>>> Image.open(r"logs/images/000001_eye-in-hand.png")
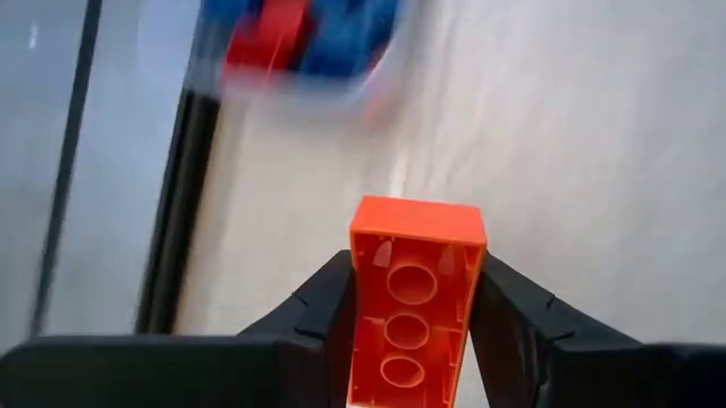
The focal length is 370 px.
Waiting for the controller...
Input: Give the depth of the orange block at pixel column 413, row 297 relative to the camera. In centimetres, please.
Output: 9.3 cm
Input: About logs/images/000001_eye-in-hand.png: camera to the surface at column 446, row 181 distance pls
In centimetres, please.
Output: 23.4 cm
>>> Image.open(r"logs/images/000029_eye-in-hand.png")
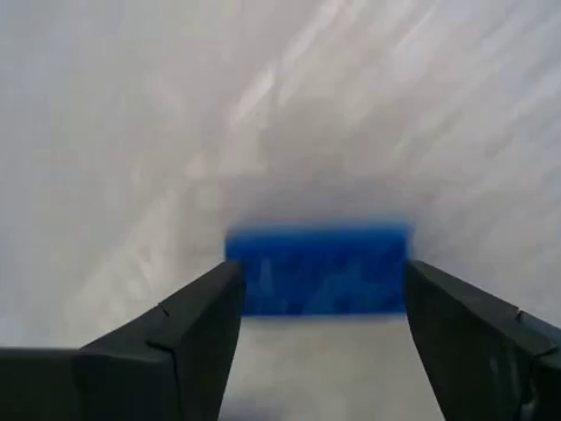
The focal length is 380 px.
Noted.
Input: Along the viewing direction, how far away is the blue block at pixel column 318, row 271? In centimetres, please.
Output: 13.9 cm
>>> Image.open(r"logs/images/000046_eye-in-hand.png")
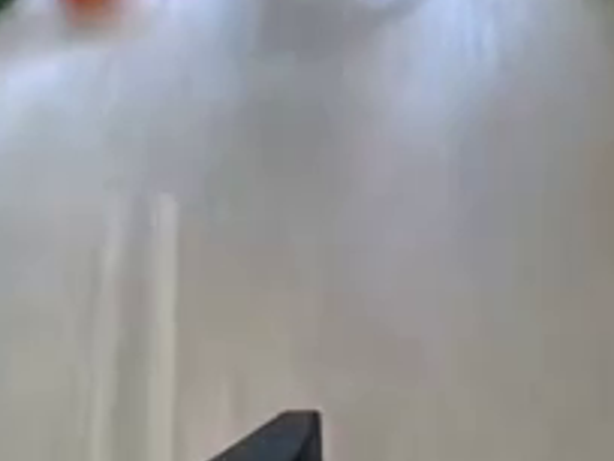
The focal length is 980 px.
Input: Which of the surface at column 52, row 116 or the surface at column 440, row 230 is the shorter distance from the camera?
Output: The surface at column 440, row 230
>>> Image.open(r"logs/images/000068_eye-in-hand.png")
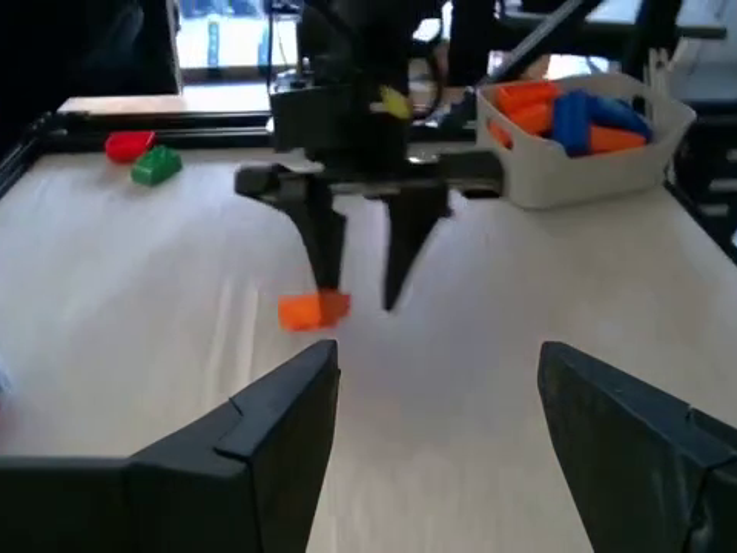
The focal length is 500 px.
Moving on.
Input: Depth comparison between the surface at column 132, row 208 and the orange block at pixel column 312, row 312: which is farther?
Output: The surface at column 132, row 208
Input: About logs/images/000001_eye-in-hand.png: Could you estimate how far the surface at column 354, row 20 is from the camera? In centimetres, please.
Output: 21.0 cm
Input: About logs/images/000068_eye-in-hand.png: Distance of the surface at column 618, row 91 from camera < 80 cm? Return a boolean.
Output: True
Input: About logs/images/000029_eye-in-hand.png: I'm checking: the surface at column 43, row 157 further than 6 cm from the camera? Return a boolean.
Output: True
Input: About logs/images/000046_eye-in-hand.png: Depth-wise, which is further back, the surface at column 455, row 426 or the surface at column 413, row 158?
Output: The surface at column 413, row 158
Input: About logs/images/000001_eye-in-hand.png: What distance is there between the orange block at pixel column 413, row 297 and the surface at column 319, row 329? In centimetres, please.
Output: 3.5 cm
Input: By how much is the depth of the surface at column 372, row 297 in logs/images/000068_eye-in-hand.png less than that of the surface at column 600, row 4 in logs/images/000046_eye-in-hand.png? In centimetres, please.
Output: 13.8 cm
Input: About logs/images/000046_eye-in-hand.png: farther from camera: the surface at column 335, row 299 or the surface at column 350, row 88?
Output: The surface at column 350, row 88
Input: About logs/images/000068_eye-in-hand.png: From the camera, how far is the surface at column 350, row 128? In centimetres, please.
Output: 26.9 cm
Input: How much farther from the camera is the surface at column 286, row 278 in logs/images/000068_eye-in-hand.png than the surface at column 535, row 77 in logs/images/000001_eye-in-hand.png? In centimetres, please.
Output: 21.3 cm
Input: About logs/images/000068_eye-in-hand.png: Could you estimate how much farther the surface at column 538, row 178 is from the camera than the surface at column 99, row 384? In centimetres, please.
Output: 12.6 cm
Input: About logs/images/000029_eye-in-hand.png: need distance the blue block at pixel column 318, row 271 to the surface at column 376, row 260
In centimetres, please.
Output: 2.2 cm
